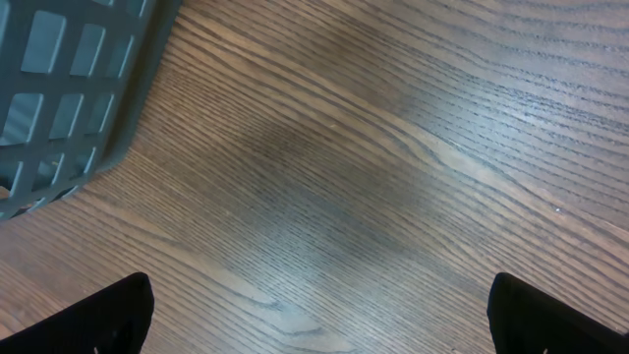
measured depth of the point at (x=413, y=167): 20.8 cm
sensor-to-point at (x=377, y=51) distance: 20.0 cm
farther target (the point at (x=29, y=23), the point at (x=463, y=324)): the point at (x=463, y=324)
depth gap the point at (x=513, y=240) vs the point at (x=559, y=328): 13.8 cm
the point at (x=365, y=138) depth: 21.1 cm
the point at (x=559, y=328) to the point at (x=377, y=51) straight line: 17.5 cm
